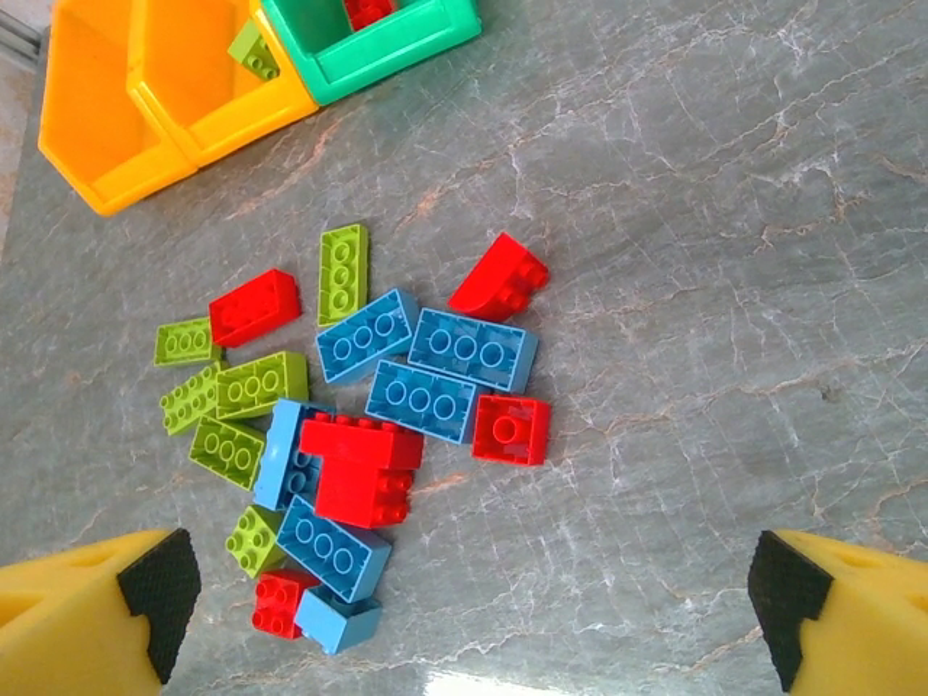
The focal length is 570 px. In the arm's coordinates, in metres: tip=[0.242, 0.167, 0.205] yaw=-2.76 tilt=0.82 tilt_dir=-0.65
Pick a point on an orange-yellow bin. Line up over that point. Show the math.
Orange-yellow bin: at (229, 119)
Going straight down, the gripper lands at: (675, 504)
Offset right in the picture: about -0.269 m
Offset up in the picture: about 0.258 m
Picture right, in the arm's axes = (cos(yaw), sin(yaw)) = (cos(-2.76), sin(-2.76)) = (-0.928, -0.372)
Picture up, in the arm's axes = (-sin(yaw), cos(yaw)) = (0.372, -0.928)
Move = offset right * picture right + offset up * picture up = -0.269 * (-0.928, -0.372) + 0.258 * (0.372, -0.928) = (0.346, -0.139) m
Goal = tip + move = (0.242, 0.167) + (0.346, -0.139) = (0.588, 0.028) m
Distance to move = sqrt(0.346^2 + (-0.139)^2) = 0.373 m
Lined up already (within 0.02 m)? 0.373 >= 0.02, so no
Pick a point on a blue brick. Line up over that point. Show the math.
Blue brick: at (379, 329)
Going straight down, the gripper lands at: (675, 504)
Offset right in the picture: about -0.151 m
Offset up in the picture: about 0.095 m
Picture right, in the arm's axes = (cos(yaw), sin(yaw)) = (cos(-2.76), sin(-2.76)) = (-0.928, -0.372)
Picture up, in the arm's axes = (-sin(yaw), cos(yaw)) = (0.372, -0.928)
Move = offset right * picture right + offset up * picture up = -0.151 * (-0.928, -0.372) + 0.095 * (0.372, -0.928) = (0.175, -0.032) m
Goal = tip + move = (0.242, 0.167) + (0.175, -0.032) = (0.417, 0.135) m
Distance to move = sqrt(0.175^2 + (-0.032)^2) = 0.178 m
Lined up already (within 0.02 m)? 0.178 >= 0.02, so no
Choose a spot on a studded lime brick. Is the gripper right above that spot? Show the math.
Studded lime brick: at (342, 254)
Going straight down, the gripper lands at: (675, 504)
Offset right in the picture: about -0.193 m
Offset up in the picture: about 0.155 m
Picture right, in the arm's axes = (cos(yaw), sin(yaw)) = (cos(-2.76), sin(-2.76)) = (-0.928, -0.372)
Picture up, in the arm's axes = (-sin(yaw), cos(yaw)) = (0.372, -0.928)
Move = offset right * picture right + offset up * picture up = -0.193 * (-0.928, -0.372) + 0.155 * (0.372, -0.928) = (0.237, -0.072) m
Goal = tip + move = (0.242, 0.167) + (0.237, -0.072) = (0.479, 0.095) m
Distance to move = sqrt(0.237^2 + (-0.072)^2) = 0.248 m
Lined up (within 0.02 m)? 0.248 >= 0.02, so no
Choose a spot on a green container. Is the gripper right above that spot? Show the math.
Green container: at (340, 61)
Going straight down, the gripper lands at: (675, 504)
Offset right in the picture: about -0.171 m
Offset up in the picture: about 0.267 m
Picture right, in the arm's axes = (cos(yaw), sin(yaw)) = (cos(-2.76), sin(-2.76)) = (-0.928, -0.372)
Picture up, in the arm's axes = (-sin(yaw), cos(yaw)) = (0.372, -0.928)
Move = offset right * picture right + offset up * picture up = -0.171 * (-0.928, -0.372) + 0.267 * (0.372, -0.928) = (0.258, -0.184) m
Goal = tip + move = (0.242, 0.167) + (0.258, -0.184) = (0.500, -0.017) m
Distance to move = sqrt(0.258^2 + (-0.184)^2) = 0.317 m
Lined up (within 0.02 m)? 0.317 >= 0.02, so no
